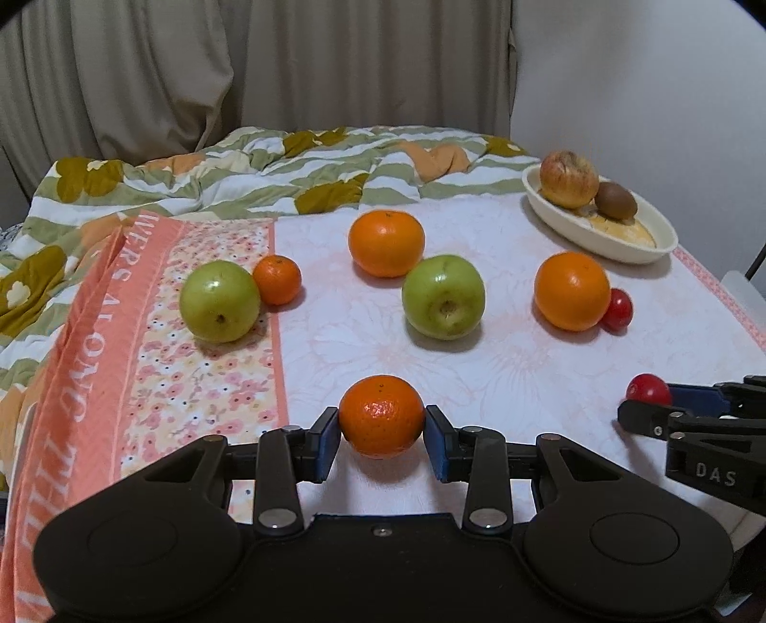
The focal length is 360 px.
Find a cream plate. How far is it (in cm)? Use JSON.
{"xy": [575, 228], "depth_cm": 29.3}
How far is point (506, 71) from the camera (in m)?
1.100
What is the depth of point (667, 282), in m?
0.290
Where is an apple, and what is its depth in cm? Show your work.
Location: (443, 293)
Opposite edges: (443, 255), (443, 339)
Size in pixels = 339 - 255 = 84 px
Physical size ≈ 5.1 cm
Depth = focal length · physical size / size in pixels = 360 · 5.1 / 84 = 21.9 cm
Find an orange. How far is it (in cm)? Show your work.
Location: (381, 416)
Opposite edges: (343, 434), (420, 398)
Size in pixels = √((420 - 343)² + (434 - 398)²) = 85 px
Physical size ≈ 3.5 cm
Depth = focal length · physical size / size in pixels = 360 · 3.5 / 85 = 14.8 cm
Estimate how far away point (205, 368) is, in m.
0.212
